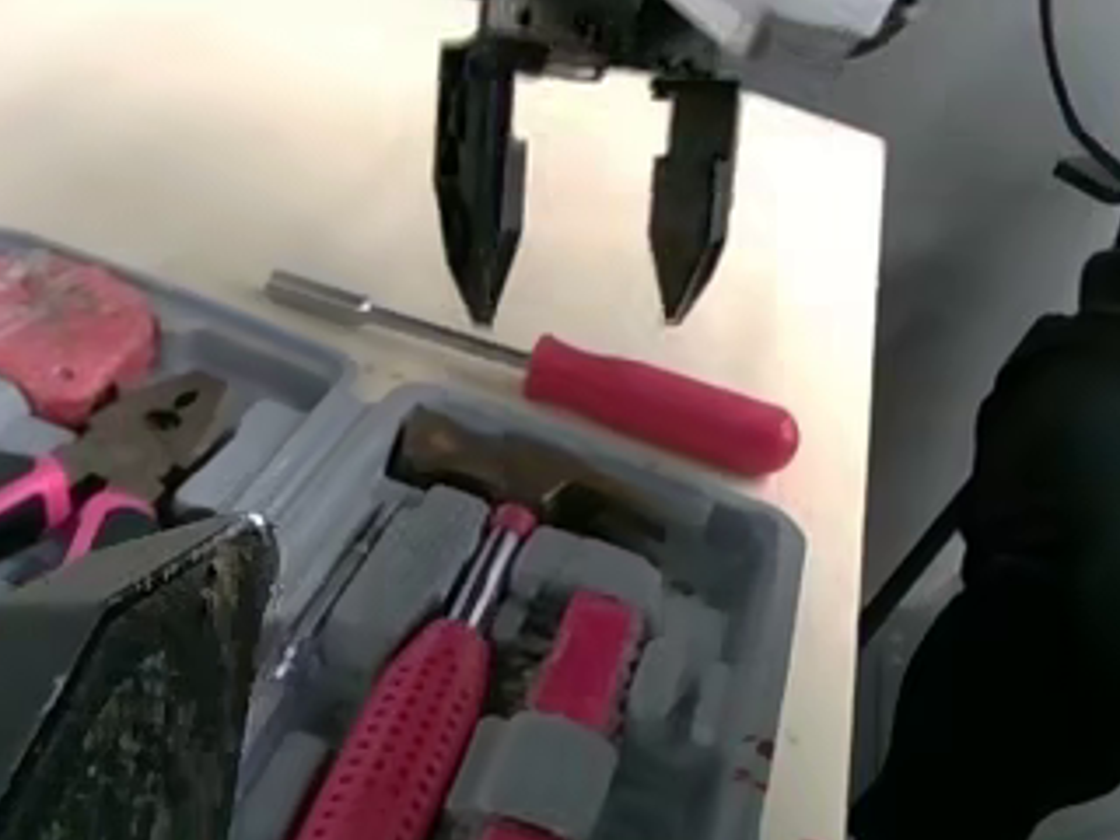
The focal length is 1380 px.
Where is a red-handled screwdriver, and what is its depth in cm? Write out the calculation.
Position in the image: (729, 432)
Edges: (270, 277), (791, 451)
Apparent size = sqrt((791 - 270)**2 + (451 - 277)**2) = 549 px
True size ~ 17.0 cm
Depth = focal length * true size / apparent size = 1380 * 17.0 / 549 = 42.7 cm
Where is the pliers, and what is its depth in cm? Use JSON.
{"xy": [99, 488], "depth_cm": 30.4}
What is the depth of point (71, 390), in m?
0.330
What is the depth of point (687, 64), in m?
0.365
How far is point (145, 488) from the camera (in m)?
0.305
